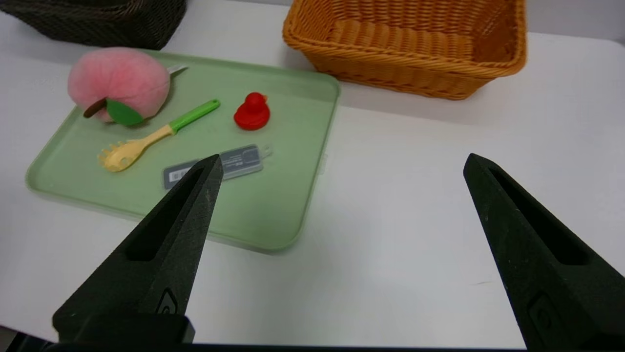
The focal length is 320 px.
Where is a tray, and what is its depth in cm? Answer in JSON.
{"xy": [263, 198], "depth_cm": 38.5}
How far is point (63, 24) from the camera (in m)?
0.489
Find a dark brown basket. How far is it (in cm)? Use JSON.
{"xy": [135, 23], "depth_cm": 45.4}
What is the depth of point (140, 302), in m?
0.062
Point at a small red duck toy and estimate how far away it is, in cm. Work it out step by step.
Position in the image: (252, 111)
Endpoints: (243, 129), (266, 96)
Span in the image = √((266 - 243)² + (129 - 96)²) = 40 px
Physical span ≈ 5.3 cm
Distance = focal length × physical span / span in the image = 320 × 5.3 / 40 = 42.4 cm
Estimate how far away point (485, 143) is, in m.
0.403
